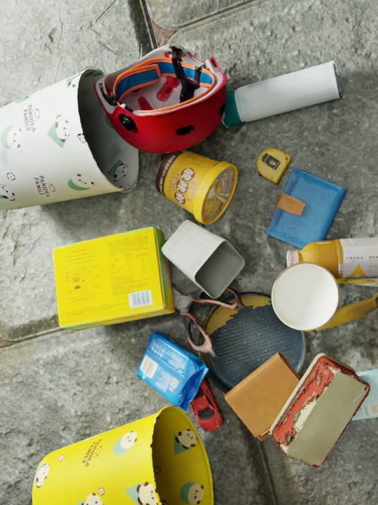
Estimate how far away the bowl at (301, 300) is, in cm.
107.6
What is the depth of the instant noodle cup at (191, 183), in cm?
117.1
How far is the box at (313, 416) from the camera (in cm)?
105.3
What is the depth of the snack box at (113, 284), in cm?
119.8
